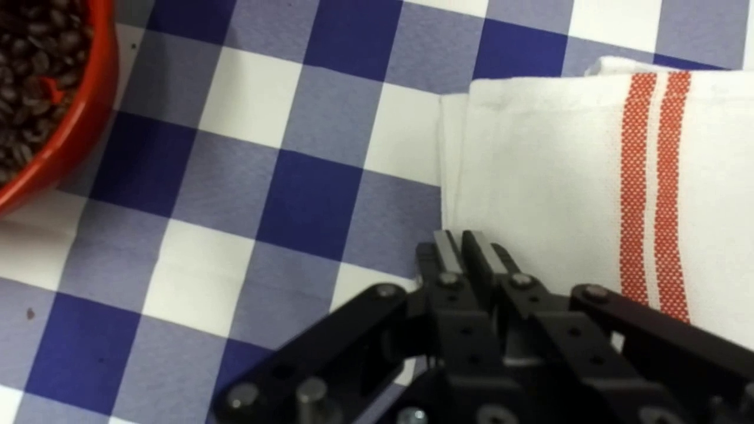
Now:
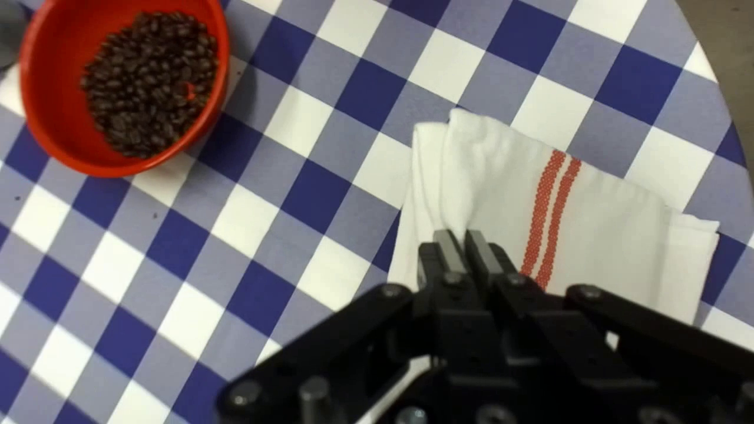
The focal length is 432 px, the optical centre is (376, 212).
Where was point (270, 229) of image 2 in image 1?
[248, 278]
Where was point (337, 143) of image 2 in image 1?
[322, 116]
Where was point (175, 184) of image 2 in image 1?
[58, 247]
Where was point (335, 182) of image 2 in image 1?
[336, 174]
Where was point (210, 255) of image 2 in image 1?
[149, 354]
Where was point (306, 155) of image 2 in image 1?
[278, 145]
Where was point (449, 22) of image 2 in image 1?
out of view
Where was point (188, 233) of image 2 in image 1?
[100, 326]
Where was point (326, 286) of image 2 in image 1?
hidden
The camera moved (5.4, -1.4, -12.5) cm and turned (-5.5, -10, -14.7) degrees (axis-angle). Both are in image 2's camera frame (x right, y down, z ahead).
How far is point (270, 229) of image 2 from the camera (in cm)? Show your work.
Match in image 1: (248, 278)
Lens distortion: small
With the camera's turn undone = (248, 278) rotated by (5.5, 10, 14.7) degrees = (320, 211)
Shift in x = 320 - 270 = 50 px
Pixels from centre = 320 - 376 = -56 px
Depth = (focal length * move right - pixels from centre * move ahead) / shift = (432 * 5.4 - (-56) * (-12.5)) / 50 = (2332.8 - 700) / 50 = 1632.8 / 50 = 32.7 cm
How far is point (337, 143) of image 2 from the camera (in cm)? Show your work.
Match in image 1: (322, 116)
Lens distortion: small
With the camera's turn undone = (322, 116) rotated by (5.5, 10, 14.7) degrees = (429, 71)
Shift in x = 429 - 337 = 92 px
Pixels from centre = 429 - 376 = 53 px
Depth = (focal length * move right - pixels from centre * move ahead) / shift = (432 * 5.4 - 53 * (-12.5)) / 92 = (2332.8 - (-662.5)) / 92 = 2995.3 / 92 = 32.6 cm
